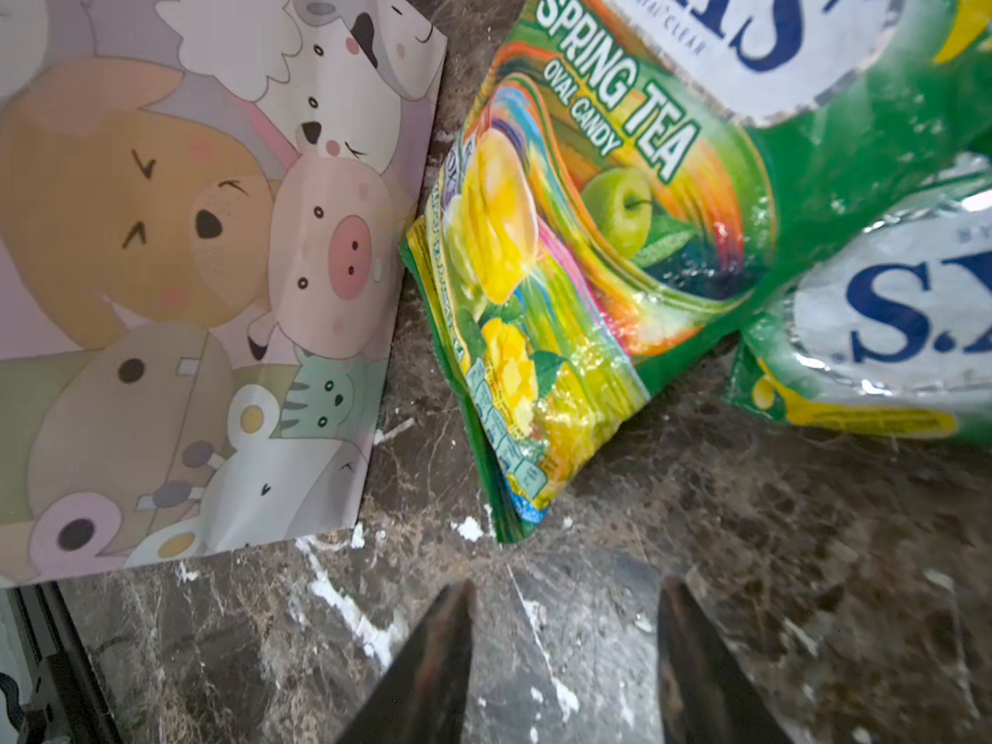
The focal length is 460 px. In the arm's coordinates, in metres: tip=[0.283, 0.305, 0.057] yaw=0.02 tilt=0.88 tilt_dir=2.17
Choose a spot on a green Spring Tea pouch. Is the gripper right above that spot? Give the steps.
Green Spring Tea pouch: at (583, 220)
Spot straight below the gripper: (644, 564)
Gap right in the image ≈ 0.008 m, ignoring height (the point only appears left of the landing spot because of the viewpoint)
Gap up in the image ≈ 0.078 m
Image right, in the arm's axes = (cos(yaw), sin(yaw)) = (cos(0.02), sin(0.02)) = (1.000, 0.020)
Image up, in the arm's axes = (-sin(yaw), cos(yaw)) = (-0.020, 1.000)
Move = gap right × image right + gap up × image up = 0.008 × (1.000, 0.020) + 0.078 × (-0.020, 1.000) = (0.006, 0.078) m
Goal = tip + move = (0.283, 0.305) + (0.006, 0.078) = (0.289, 0.383) m
Length of the move = √(0.006² + 0.078²) = 0.078 m
Lined up (within 0.02 m)? 0.078 ≥ 0.02, so no
